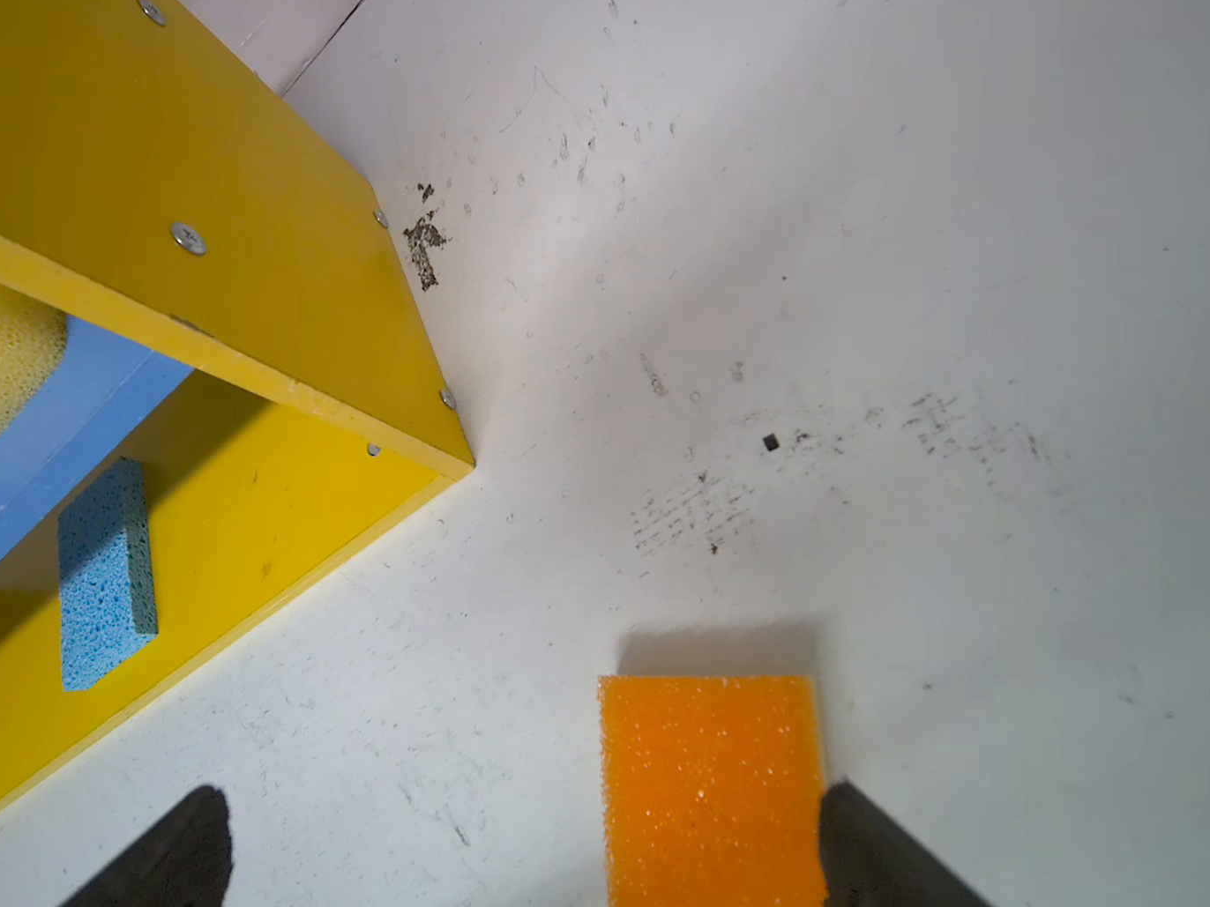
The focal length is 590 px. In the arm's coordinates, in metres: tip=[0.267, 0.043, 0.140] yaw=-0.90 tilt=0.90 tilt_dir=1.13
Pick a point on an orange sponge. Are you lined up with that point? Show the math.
Orange sponge: pixel (713, 835)
Where the gripper would land, going straight down: (699, 753)
Gap right in the image ~ 0.002 m
Gap up in the image ~ -0.022 m
Image right, in the arm's axes = (cos(yaw), sin(yaw)) = (cos(-0.90), sin(-0.90)) = (0.622, -0.783)
Image up, in the arm's axes = (-sin(yaw), cos(yaw)) = (0.783, 0.622)
Move = gap right * image right + gap up * image up = 0.002 * (0.622, -0.783) + (-0.022) * (0.783, 0.622) = (-0.016, -0.015) m
New position = tip + move = (0.267, 0.043) + (-0.016, -0.015) = (0.251, 0.028) m
Distance to move = sqrt((-0.016)**2 + (-0.015)**2) = 0.022 m
Lined up (within 0.02 m)? 0.022 >= 0.02, so no
